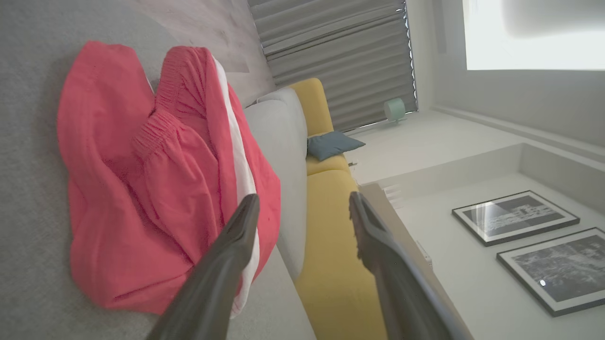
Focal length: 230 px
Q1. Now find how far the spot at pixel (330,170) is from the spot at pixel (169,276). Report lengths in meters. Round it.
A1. 1.65 m.

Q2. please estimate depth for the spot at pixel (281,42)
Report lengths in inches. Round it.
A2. 129 in.

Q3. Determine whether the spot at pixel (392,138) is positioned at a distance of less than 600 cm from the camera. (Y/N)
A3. Y.

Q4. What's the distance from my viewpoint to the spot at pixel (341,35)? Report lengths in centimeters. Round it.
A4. 328 cm.

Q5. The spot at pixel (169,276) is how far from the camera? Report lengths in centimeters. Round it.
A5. 18 cm.

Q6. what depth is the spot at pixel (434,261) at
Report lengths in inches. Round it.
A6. 58 in.

